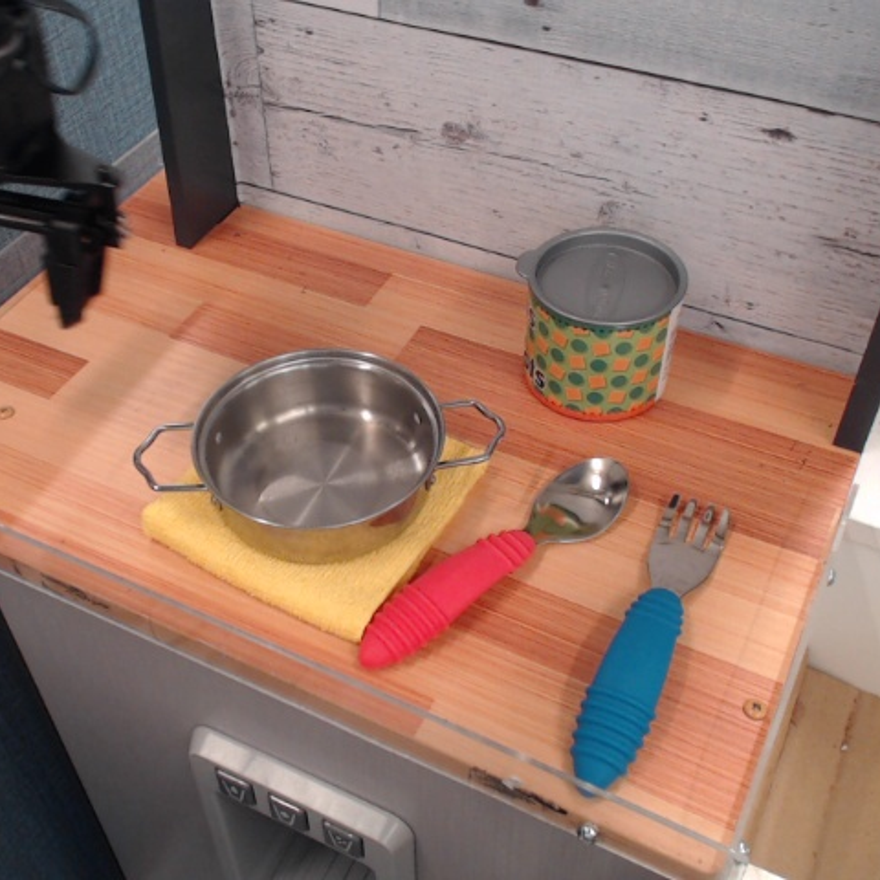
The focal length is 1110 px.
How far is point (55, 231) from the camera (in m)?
0.407
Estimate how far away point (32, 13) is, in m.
0.394
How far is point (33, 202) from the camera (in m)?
0.419
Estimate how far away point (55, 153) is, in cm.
41.1
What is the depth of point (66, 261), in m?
0.416
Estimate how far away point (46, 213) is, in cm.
41.5
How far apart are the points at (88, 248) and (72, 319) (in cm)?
3.5
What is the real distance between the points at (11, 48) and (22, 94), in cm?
2.6
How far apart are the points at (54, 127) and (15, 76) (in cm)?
3.5
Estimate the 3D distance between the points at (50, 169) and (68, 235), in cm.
2.4
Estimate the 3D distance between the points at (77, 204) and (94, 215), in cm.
0.9
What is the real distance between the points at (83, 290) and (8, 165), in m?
0.054
